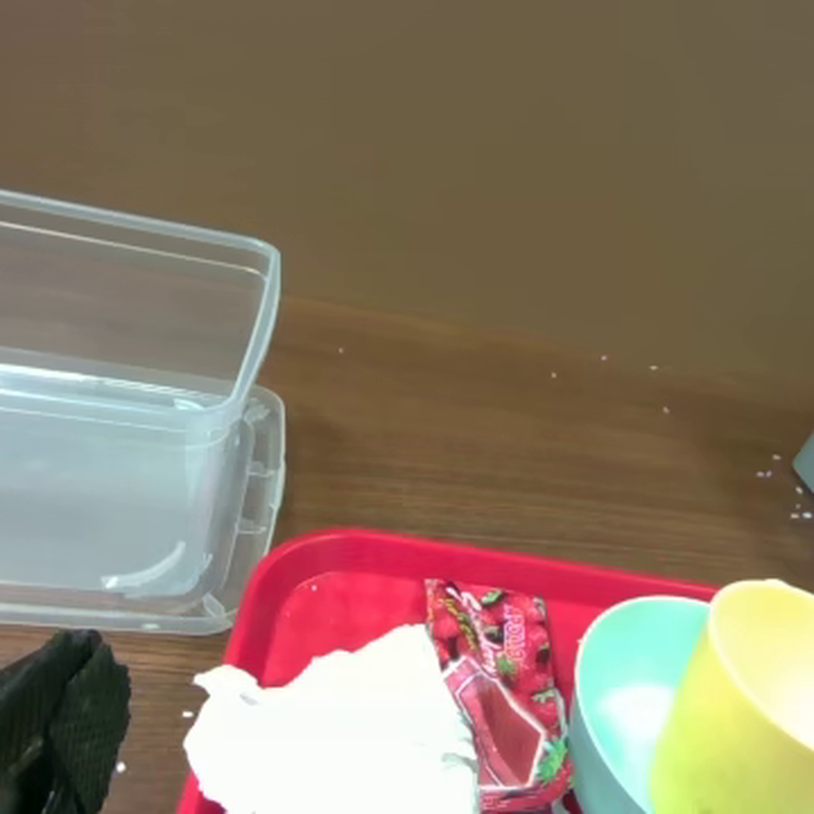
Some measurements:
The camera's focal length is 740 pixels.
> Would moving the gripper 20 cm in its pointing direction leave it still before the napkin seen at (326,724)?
nope
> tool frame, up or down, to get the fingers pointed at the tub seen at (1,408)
down
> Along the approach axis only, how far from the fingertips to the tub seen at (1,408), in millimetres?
262
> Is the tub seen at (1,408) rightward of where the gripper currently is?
nope
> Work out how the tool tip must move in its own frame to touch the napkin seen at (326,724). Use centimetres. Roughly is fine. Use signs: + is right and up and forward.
(-5, -15, 12)
